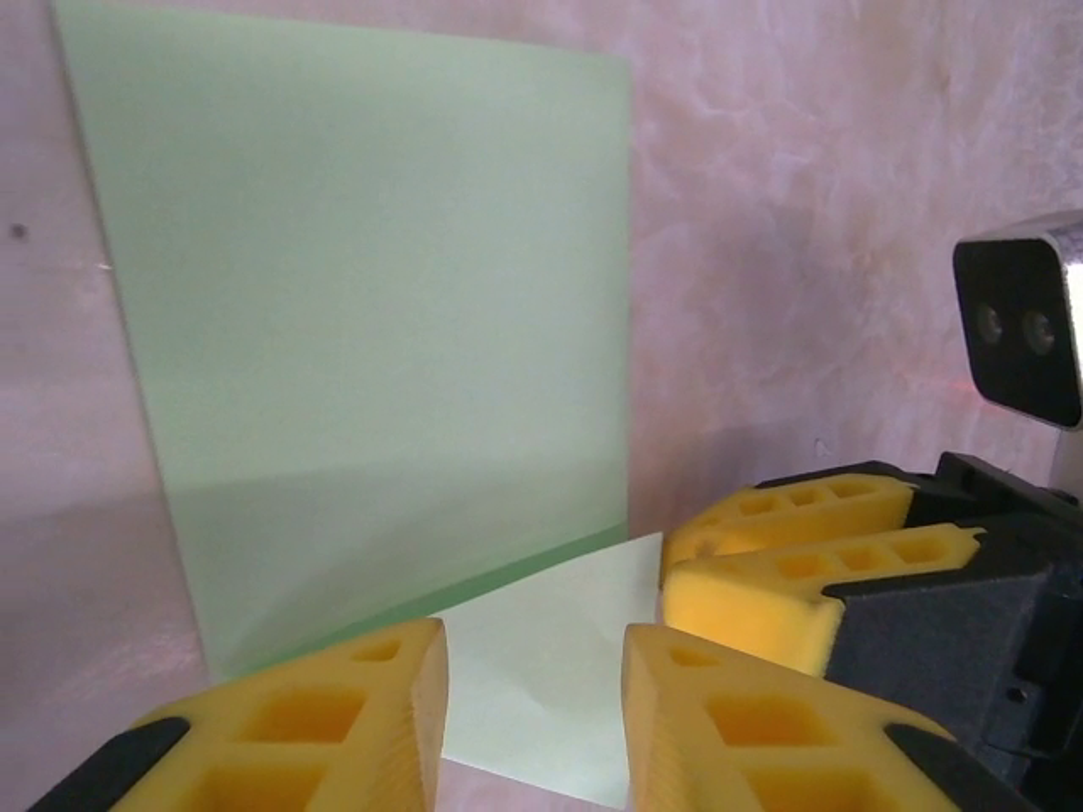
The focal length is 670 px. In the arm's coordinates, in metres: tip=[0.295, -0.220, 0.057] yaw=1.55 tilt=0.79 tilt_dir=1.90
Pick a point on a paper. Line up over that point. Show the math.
Paper: at (366, 227)
Going straight down, the gripper lands at: (374, 558)
Offset right in the picture ≈ 0.001 m
Offset up in the picture ≈ 0.060 m
Picture right, in the arm's axes = (cos(yaw), sin(yaw)) = (cos(1.55), sin(1.55)) = (0.021, 1.000)
Picture up, in the arm's axes = (-sin(yaw), cos(yaw)) = (-1.000, 0.021)
Move = offset right × picture right + offset up × picture up = 0.001 × (0.021, 1.000) + 0.060 × (-1.000, 0.021) = (-0.060, 0.002) m
Target = tip + move = (0.295, -0.220) + (-0.060, 0.002) = (0.235, -0.218) m
Length of the move = √((-0.060)² + 0.002²) = 0.060 m
Lined up before the move (within 0.02 m)? 0.060 ≥ 0.02, so no
